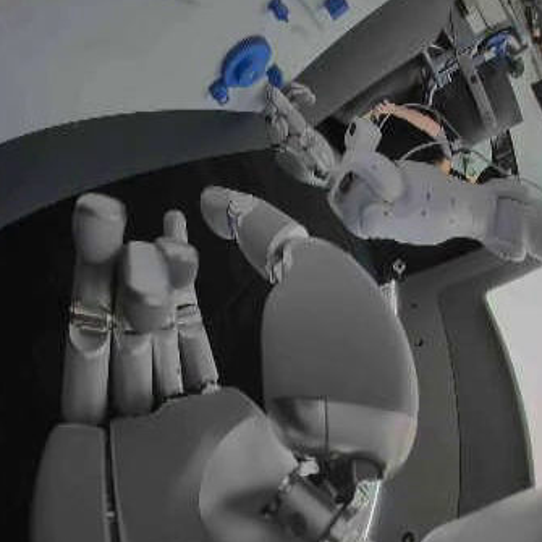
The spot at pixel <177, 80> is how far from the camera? 6.8 in
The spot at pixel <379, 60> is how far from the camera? 17.3 in
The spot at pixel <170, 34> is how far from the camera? 4.7 in
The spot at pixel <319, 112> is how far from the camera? 25.1 in
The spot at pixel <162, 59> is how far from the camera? 5.4 in
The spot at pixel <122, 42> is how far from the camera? 3.8 in
